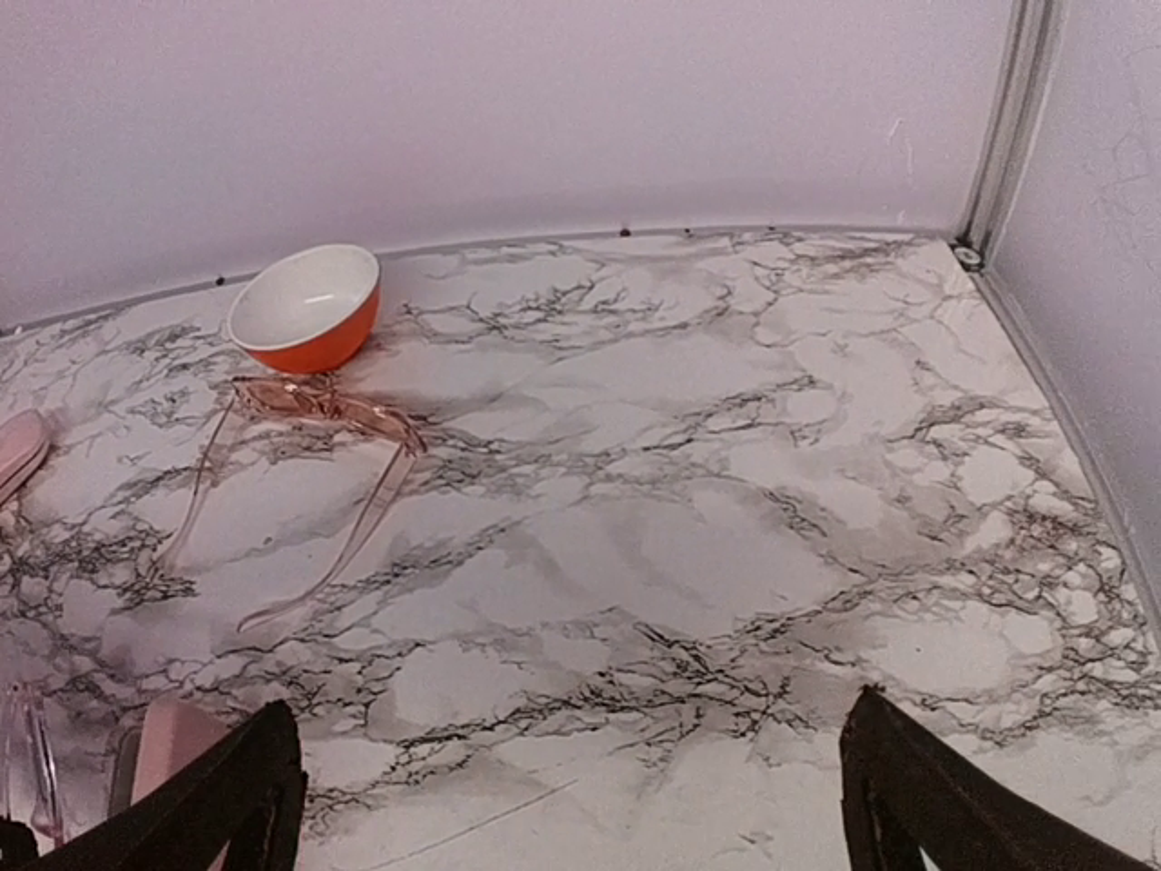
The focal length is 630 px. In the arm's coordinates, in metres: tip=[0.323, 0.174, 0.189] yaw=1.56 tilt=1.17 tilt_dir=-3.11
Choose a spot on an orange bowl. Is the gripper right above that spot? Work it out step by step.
Orange bowl: pixel (300, 318)
Where the gripper would land: (614, 830)
Gap right in the picture ≈ -0.219 m
Gap up in the picture ≈ 0.336 m
Picture right, in the arm's axes = (cos(yaw), sin(yaw)) = (cos(1.56), sin(1.56)) = (0.011, 1.000)
Picture up, in the arm's axes = (-sin(yaw), cos(yaw)) = (-1.000, 0.011)
Move = gap right * picture right + gap up * picture up = -0.219 * (0.011, 1.000) + 0.336 * (-1.000, 0.011) = (-0.338, -0.215) m
Goal = tip + move = (0.323, 0.174) + (-0.338, -0.215) = (-0.015, -0.041) m
Distance to move = sqrt((-0.338)^2 + (-0.215)^2) = 0.401 m
Lined up (within 0.02 m)? 0.401 >= 0.02, so no
